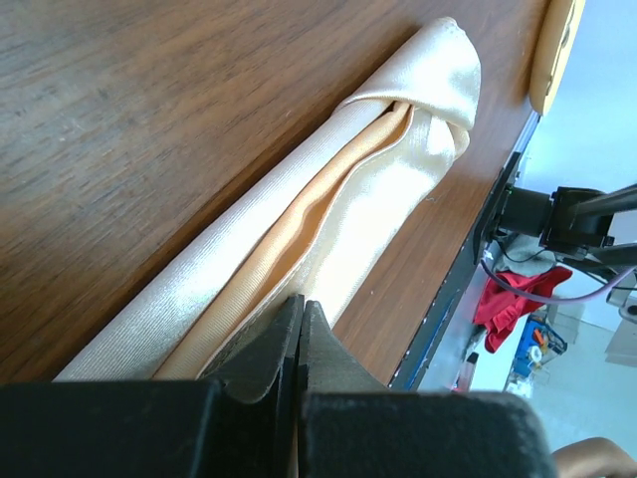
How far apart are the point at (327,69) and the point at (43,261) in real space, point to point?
10.2cm
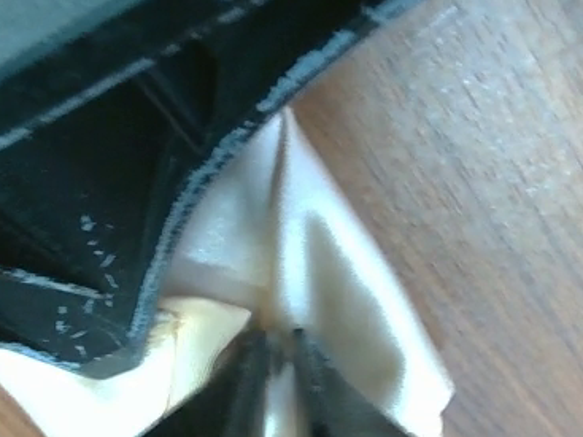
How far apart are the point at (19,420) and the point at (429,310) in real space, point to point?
11.4cm
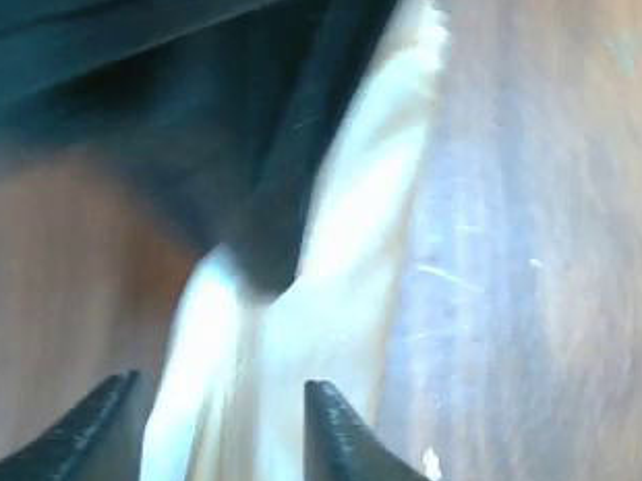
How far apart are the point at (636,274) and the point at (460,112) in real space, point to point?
7.2cm
